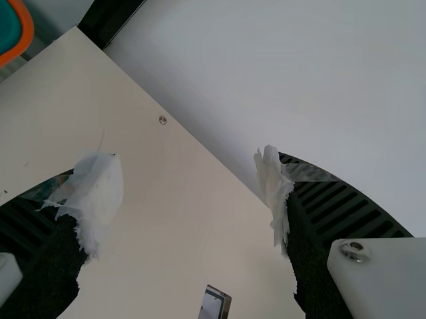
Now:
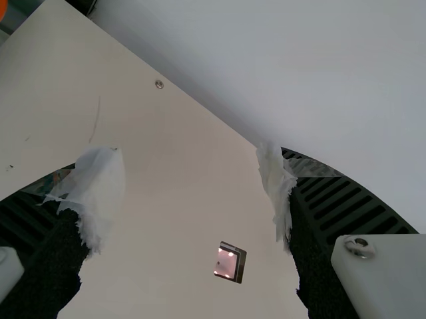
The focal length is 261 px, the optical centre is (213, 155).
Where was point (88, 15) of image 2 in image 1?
[104, 49]
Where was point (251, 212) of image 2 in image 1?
[240, 255]
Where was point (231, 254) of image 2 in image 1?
[216, 299]
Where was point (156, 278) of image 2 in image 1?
out of view
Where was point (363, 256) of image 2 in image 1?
on the gripper
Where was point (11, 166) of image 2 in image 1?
[5, 191]
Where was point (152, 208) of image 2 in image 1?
[142, 245]
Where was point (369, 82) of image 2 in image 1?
[361, 139]
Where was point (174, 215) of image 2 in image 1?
[163, 254]
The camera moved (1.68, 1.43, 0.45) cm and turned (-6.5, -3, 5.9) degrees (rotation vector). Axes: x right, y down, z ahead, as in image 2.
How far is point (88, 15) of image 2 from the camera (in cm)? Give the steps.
Match in image 1: (104, 49)
Lens distortion: small
Corrected for the turn = (104, 49) rotated by (6.5, 3, -5.9) degrees = (102, 27)
Shift in x = 102 − 88 = 14 px
Pixels from centre = 102 − 213 = -111 px
Depth = (focal length × move right − pixels from centre × move ahead) ÷ shift = (261 × 1.68 − (-111) × 0.45) ÷ 14 = (438.48 − (-49.95)) ÷ 14 = 488.43 ÷ 14 = 34.9 cm
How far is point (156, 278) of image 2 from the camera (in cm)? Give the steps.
Match in image 1: out of view, so can't triangulate
Estimated depth ≈ 32.1 cm
